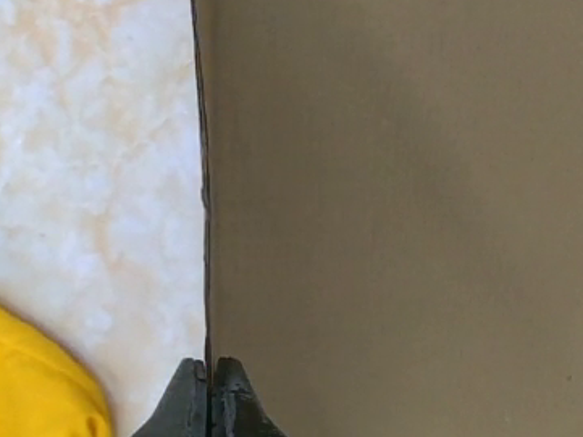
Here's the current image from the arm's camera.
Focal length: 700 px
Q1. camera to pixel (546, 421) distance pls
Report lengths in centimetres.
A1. Maybe 26.8 cm.

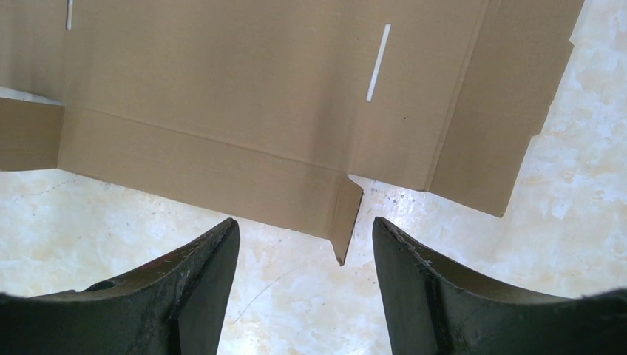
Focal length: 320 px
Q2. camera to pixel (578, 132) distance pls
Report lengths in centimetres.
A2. Maybe 24.6 cm.

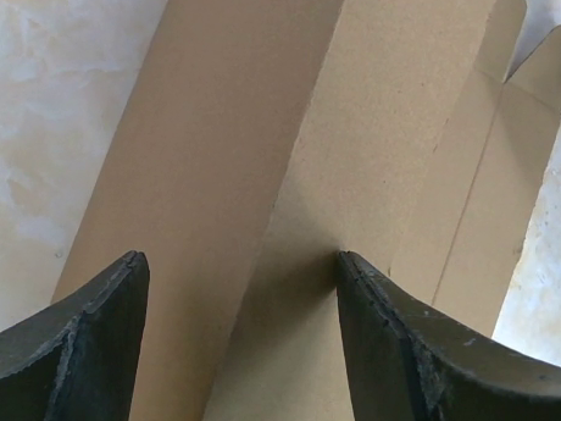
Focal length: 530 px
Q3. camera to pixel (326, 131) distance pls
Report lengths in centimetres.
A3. Maybe 13.7 cm.

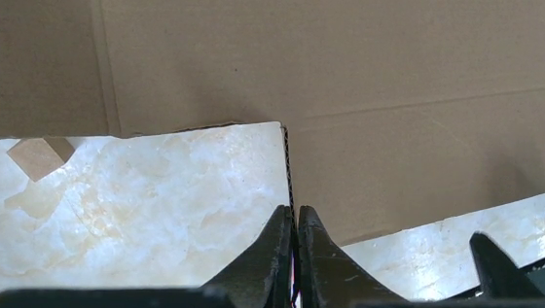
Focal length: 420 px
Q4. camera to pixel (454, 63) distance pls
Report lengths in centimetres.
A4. Maybe 18.4 cm.

